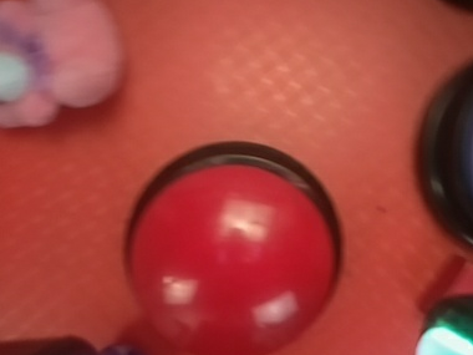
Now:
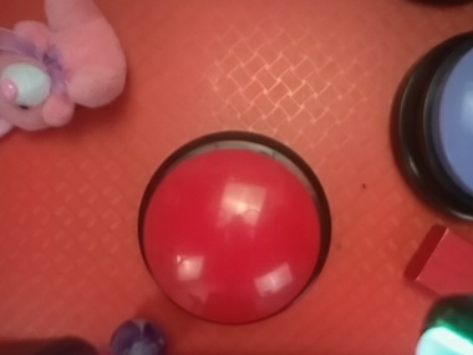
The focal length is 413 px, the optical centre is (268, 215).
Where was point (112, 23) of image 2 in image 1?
[107, 6]
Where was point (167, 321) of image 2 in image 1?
[154, 347]
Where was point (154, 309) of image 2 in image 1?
[138, 334]
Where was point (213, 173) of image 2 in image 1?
[216, 193]
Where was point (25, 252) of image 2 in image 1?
out of view
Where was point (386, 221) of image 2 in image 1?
[402, 248]
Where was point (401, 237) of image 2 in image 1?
[417, 267]
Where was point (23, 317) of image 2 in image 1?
out of view
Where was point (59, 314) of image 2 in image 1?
[33, 332]
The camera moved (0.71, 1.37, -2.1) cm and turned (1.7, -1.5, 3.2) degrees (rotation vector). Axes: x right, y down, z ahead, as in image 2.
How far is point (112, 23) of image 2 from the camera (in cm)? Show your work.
In image 1: (107, 6)
Lens distortion: too large to triangulate
Depth ≈ 18.7 cm
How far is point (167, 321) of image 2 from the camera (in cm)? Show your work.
In image 1: (154, 347)
Lens distortion: small
Corrected for the turn = (154, 347) rotated by (-1.7, 1.5, -3.2) degrees = (172, 366)
Disparity in y = 366 − 321 = 45 px
Pixels from centre = 366 − 215 = 151 px
Depth = (focal length × move down − pixels from centre × move ahead) / disparity = (413 × 1.37 − 151 × (-2.1)) / 45 = (565.81 − (-317.1)) / 45 = 882.91 / 45 = 19.6 cm
